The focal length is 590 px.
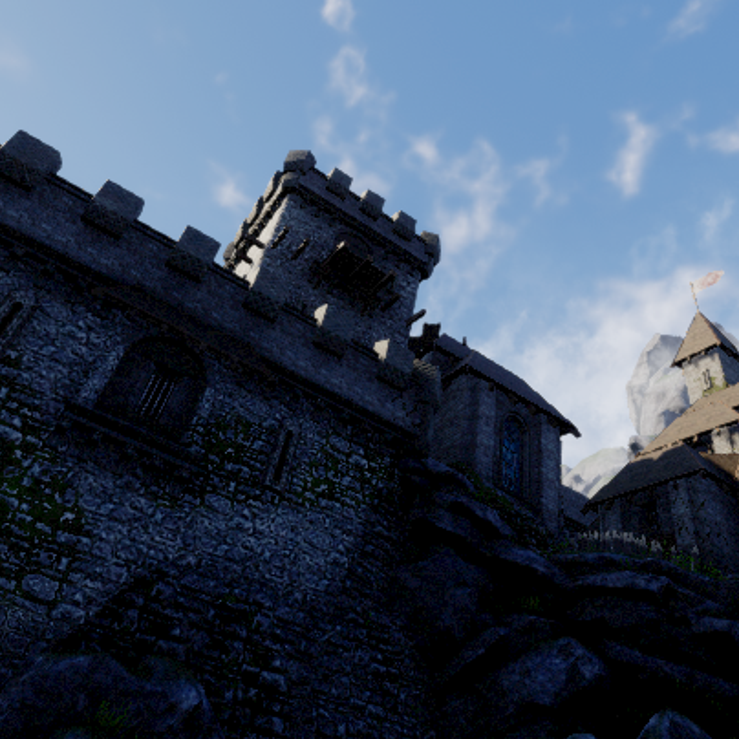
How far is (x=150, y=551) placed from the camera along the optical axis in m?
16.8

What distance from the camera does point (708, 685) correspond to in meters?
18.4

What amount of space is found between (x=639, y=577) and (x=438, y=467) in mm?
7535

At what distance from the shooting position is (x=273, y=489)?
768 inches

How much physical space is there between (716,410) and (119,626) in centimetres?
3580

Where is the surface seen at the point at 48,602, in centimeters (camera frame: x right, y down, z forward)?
(-797, 572, 1507)

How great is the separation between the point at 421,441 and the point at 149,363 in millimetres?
10564

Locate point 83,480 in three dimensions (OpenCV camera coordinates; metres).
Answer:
(-7.95, 3.00, 16.58)

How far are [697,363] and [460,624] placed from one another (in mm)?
36150

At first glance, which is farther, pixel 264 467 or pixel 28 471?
pixel 264 467

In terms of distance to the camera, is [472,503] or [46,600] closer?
[46,600]

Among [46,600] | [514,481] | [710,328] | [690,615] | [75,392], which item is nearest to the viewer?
[46,600]

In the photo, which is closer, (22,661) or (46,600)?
(22,661)

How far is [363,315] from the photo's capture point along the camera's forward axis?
33075 millimetres

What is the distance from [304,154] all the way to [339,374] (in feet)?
60.0

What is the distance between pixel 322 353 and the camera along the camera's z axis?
22575 millimetres

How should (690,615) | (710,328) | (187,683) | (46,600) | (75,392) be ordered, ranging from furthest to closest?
(710,328) > (690,615) > (75,392) > (46,600) > (187,683)

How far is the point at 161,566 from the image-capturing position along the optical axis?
55.0 feet

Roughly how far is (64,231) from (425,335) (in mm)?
22530

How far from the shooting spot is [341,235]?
35.2 meters

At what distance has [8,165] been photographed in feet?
59.9

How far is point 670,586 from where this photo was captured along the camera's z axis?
19754mm

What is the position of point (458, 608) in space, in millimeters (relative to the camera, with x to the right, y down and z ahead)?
(2921, 7773, 19933)
